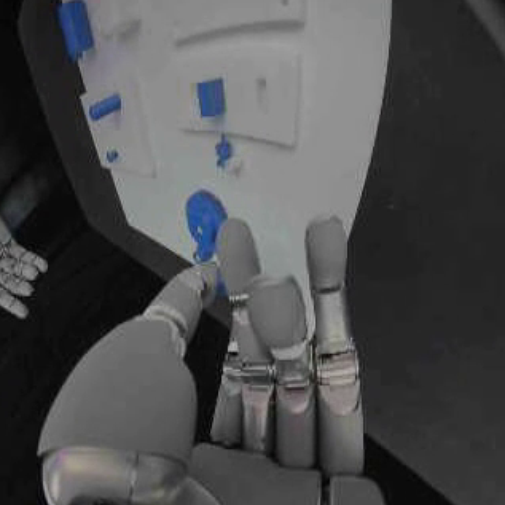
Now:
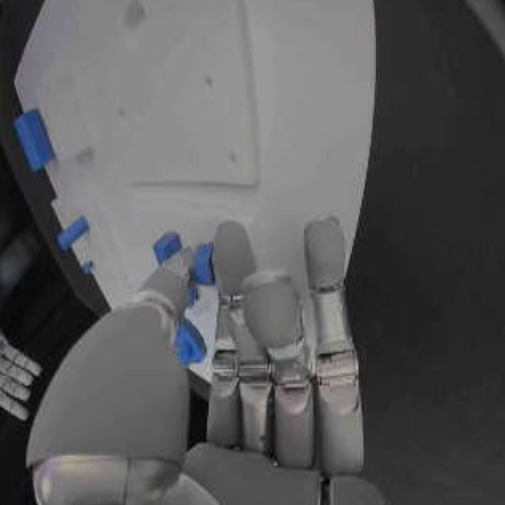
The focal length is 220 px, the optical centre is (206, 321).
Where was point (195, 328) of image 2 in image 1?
[222, 203]
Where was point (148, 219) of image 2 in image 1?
[190, 77]
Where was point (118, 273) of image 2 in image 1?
[145, 155]
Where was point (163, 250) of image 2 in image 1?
[207, 86]
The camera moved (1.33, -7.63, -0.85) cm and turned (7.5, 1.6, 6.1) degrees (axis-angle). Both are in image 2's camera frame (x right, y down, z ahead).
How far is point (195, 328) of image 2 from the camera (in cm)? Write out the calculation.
In image 1: (222, 203)
Lens distortion: too large to triangulate
Depth by eye ≈ 23.6 cm
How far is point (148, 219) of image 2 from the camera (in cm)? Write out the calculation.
In image 1: (190, 77)
Lens distortion: too large to triangulate
Depth by eye ≈ 17.1 cm
